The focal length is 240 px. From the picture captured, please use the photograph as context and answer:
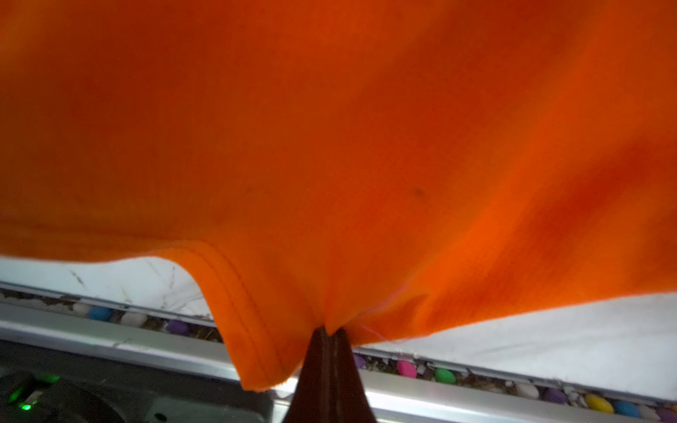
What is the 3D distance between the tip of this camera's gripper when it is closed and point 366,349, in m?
0.04

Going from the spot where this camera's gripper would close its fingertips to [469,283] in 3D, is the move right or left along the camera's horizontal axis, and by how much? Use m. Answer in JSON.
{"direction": "right", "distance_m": 0.045}

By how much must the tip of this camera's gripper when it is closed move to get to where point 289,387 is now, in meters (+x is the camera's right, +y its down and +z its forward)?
(-0.021, 0.031, 0.019)

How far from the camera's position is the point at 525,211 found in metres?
0.07

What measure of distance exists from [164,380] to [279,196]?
4.41 inches

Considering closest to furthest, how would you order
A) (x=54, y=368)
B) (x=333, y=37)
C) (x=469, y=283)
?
(x=333, y=37), (x=469, y=283), (x=54, y=368)

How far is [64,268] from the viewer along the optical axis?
94mm

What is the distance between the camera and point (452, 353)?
9.8 cm

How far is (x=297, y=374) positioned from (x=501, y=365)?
8.6 cm

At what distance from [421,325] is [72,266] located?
136 mm

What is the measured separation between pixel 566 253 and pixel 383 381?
0.305 ft

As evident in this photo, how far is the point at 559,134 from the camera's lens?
0.204 feet

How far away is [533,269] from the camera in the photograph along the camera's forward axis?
0.235ft

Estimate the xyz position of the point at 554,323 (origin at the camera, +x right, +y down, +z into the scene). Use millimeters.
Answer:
(84, 41, 89)

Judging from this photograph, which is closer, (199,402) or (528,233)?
(528,233)

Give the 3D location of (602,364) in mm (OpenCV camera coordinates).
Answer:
(108, 58, 95)

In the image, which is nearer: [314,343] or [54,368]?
[314,343]

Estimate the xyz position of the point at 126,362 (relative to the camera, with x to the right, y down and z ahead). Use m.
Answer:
(-0.100, 0.070, 0.115)

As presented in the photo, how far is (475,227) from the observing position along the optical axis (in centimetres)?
7.2

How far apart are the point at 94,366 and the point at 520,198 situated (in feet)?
0.62

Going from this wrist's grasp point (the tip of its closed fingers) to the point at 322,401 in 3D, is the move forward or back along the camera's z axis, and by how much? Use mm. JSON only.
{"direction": "back", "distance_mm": 34}

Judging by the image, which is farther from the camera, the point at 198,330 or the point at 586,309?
the point at 198,330

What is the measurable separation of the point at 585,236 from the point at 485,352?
0.188 feet

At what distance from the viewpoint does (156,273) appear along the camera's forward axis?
0.09m

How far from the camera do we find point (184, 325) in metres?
0.12

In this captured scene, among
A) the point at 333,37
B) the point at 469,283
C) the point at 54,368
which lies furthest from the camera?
the point at 54,368

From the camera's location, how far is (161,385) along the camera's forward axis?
0.381 feet
